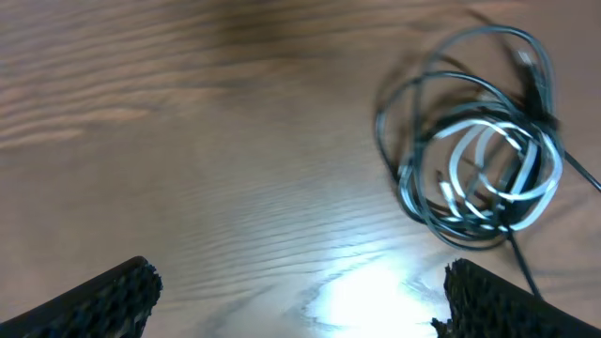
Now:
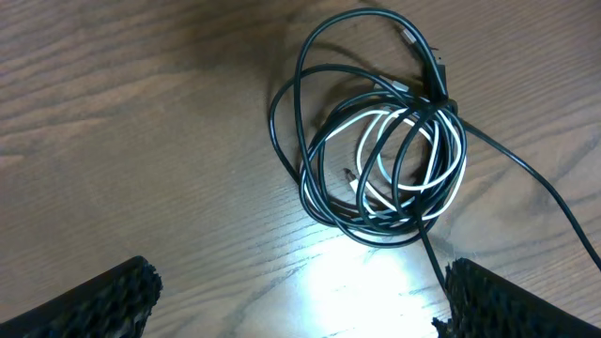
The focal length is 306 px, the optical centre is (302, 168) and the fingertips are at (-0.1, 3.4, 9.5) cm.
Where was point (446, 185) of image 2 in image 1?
[535, 199]
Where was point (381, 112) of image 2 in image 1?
[483, 123]
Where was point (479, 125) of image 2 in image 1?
[569, 149]
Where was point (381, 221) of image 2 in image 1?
[467, 224]
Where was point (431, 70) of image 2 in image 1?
[535, 91]
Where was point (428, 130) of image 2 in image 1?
[522, 146]
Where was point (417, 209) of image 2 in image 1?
[507, 219]
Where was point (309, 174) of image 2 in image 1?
[414, 168]
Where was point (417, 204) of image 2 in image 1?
[505, 212]
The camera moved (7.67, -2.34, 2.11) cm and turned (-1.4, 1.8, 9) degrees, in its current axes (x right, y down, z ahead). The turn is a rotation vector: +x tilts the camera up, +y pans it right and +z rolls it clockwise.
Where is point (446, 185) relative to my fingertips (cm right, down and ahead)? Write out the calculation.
In image 1: (535, 199)
Lens distortion: small
Corrected for the turn = (535, 199) rotated by (1.4, -1.8, -9) degrees = (521, 156)
Parallax in x = 521 - 446 = 75 px
Pixels from centre = 521 - 302 = 219 px
Depth = (focal length × move right - pixels from centre × move ahead) / parallax = (306 × 7.67 - 219 × 2.11) / 75 = (2347.02 - 462.09) / 75 = 1884.93 / 75 = 25.1 cm
Right of the camera = (x - centre x) × depth / focal length = (446 - 302) × 25.1 / 306 = 11.8 cm
Down from the camera = (y - centre y) × depth / focal length = (185 - 168) × 25.1 / 306 = 1.4 cm
From the fingertips = (right, down, depth) - fingertips = (11.8, 1.4, 25.1) - (-0.1, 3.4, 9.5) = (11.9, -2.0, 15.6) cm
Is that point where the fingertips would close? no
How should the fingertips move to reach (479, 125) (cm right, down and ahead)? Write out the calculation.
In image 1: (569, 149)
Lens distortion: small
Corrected for the turn = (569, 149) rotated by (1.4, -1.8, -9) degrees = (547, 102)
Parallax in x = 547 - 479 = 68 px
Pixels from centre = 547 - 302 = 245 px
Depth = (focal length × move right - pixels from centre × move ahead) / parallax = (306 × 7.67 - 245 × 2.11) / 68 = (2347.02 - 516.95) / 68 = 1830.07 / 68 = 26.9 cm
Right of the camera ≈ 15.7 cm
Down from the camera ≈ -3.9 cm
From the fingertips = (right, down, depth) - fingertips = (15.7, -3.9, 26.9) - (-0.1, 3.4, 9.5) = (15.8, -7.3, 17.4) cm
Is that point where the fingertips would close? no
